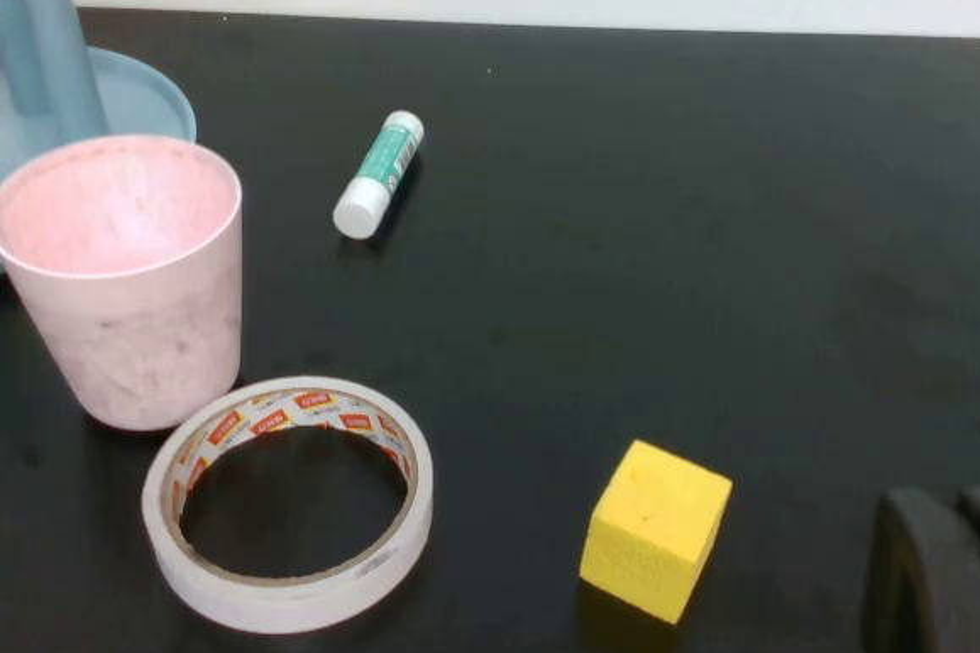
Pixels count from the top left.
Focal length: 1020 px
Question: Teleop here, how wide is the yellow cube so I can set the jaws? Give it in centimetres.
Answer: 3.6 centimeters

Question: how far the yellow cube at (655,530) from the cup at (127,276)
Give it in centimetres.
Answer: 17.6 centimeters

